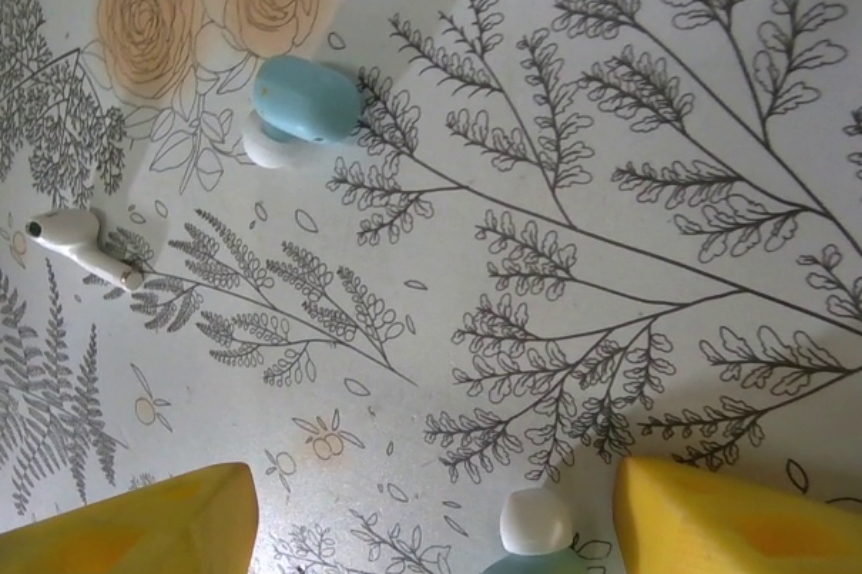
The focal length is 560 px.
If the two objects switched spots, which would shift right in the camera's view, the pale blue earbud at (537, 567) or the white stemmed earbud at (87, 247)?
the white stemmed earbud
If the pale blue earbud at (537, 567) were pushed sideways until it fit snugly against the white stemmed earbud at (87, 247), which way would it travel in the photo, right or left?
left
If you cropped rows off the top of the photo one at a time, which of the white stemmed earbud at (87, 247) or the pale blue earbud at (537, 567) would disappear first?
the white stemmed earbud
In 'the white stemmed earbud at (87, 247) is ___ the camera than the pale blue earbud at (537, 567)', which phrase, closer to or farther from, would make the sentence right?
farther from
